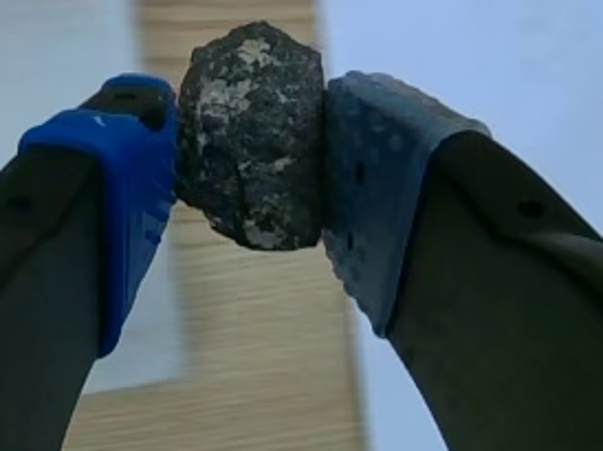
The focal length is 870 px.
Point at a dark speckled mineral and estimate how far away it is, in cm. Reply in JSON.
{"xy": [251, 89], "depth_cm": 12.8}
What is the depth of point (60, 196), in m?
0.104
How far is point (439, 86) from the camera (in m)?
0.201
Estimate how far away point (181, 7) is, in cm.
20.0
